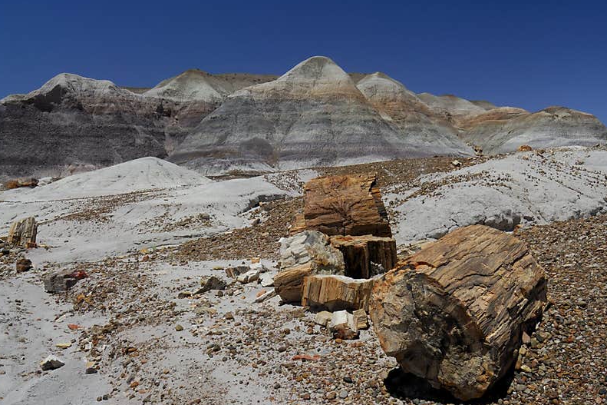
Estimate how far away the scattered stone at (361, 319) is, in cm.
641.4
